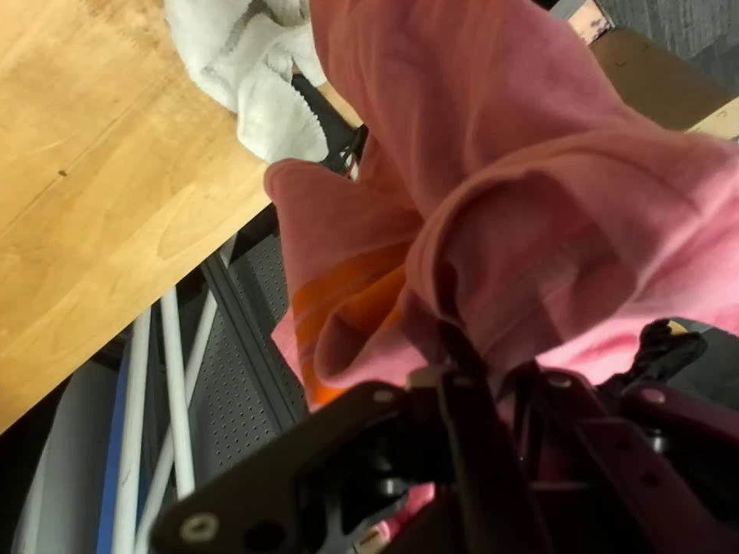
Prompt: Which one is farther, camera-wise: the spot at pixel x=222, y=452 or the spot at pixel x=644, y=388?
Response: The spot at pixel x=222, y=452

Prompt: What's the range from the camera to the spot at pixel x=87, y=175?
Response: 46.8cm

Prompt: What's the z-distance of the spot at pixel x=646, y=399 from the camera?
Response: 11.7cm

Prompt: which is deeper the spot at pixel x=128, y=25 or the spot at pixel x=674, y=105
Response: The spot at pixel x=674, y=105

